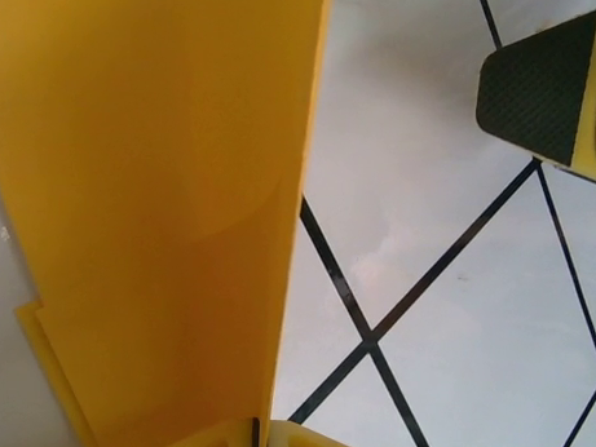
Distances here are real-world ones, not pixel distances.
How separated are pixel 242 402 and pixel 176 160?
0.168 ft

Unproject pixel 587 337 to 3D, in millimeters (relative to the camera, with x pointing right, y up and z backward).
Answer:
(115, -46, -210)

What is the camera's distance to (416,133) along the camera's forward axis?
0.15 m

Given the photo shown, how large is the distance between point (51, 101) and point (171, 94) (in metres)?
0.02

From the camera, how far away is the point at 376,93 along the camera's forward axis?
141 millimetres

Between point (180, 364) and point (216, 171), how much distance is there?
3.9cm

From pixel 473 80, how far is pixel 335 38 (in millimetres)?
58

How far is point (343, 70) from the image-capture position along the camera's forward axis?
133mm

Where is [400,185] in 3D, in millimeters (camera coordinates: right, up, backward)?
(28, 10, -145)

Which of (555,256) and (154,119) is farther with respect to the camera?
(555,256)

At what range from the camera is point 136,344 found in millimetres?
93

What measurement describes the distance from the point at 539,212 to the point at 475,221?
0.04 m

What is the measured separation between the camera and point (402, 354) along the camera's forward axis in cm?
14.3

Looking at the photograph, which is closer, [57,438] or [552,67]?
[57,438]

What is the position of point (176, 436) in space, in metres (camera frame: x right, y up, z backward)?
(-0.024, -0.042, -0.097)

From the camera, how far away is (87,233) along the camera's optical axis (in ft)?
0.29

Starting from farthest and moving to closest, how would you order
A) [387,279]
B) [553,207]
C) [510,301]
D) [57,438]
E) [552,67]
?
[553,207] → [510,301] → [387,279] → [552,67] → [57,438]

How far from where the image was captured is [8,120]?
83 millimetres

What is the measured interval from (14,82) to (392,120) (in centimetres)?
9.5

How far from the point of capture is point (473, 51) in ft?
0.55

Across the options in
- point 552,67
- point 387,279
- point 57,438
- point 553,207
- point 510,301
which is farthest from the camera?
point 553,207

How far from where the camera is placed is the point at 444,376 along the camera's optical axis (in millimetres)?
153
